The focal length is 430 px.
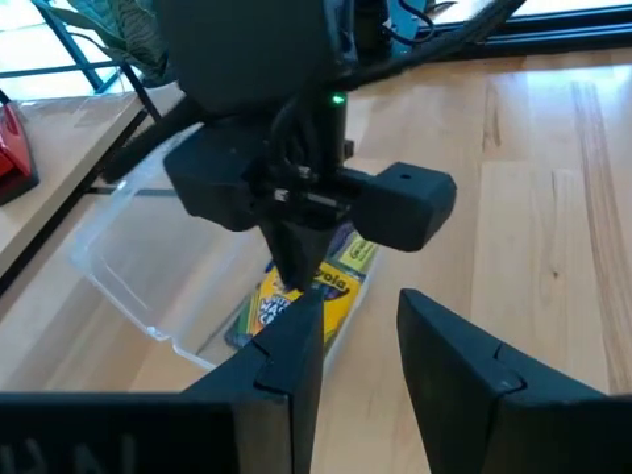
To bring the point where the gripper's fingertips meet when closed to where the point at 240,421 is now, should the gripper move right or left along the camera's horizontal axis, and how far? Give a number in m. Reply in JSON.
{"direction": "left", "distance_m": 0.019}

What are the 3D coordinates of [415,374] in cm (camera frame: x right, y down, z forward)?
(2.1, 2.9, 9.0)

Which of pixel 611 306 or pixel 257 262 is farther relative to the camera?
pixel 257 262

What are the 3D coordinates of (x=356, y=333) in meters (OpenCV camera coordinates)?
(0.035, 0.083, 0.366)

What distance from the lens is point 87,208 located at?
586 millimetres

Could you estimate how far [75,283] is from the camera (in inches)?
19.32

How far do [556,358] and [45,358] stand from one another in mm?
470

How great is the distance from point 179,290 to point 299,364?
1.313ft

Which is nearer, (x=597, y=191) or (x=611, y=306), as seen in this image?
(x=611, y=306)

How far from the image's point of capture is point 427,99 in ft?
1.85

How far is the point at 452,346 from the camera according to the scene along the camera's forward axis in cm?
7.3

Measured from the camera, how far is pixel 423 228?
206 mm

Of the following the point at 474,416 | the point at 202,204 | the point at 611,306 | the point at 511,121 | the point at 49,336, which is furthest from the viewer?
the point at 511,121

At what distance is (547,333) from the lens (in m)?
0.33

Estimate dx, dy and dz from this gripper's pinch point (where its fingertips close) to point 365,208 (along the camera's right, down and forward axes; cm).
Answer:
(1.4, -3.5, 10.8)

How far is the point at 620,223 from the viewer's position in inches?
14.77

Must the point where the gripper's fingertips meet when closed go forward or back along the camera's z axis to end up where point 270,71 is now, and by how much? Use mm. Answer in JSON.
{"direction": "forward", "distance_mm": 49}

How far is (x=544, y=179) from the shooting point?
0.43m

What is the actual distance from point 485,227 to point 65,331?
44.3 cm

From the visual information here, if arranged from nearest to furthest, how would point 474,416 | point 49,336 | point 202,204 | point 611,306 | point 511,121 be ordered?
point 474,416 → point 202,204 → point 611,306 → point 49,336 → point 511,121

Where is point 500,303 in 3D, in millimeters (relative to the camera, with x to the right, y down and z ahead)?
(154, 55, 352)

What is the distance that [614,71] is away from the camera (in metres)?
0.51

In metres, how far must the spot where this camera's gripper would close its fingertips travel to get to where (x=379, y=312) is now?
0.27

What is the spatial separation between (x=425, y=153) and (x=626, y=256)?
0.23 meters

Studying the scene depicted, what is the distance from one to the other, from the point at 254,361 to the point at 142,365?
0.38 metres

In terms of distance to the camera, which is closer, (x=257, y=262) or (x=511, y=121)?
(x=257, y=262)

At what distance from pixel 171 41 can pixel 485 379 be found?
0.15 metres
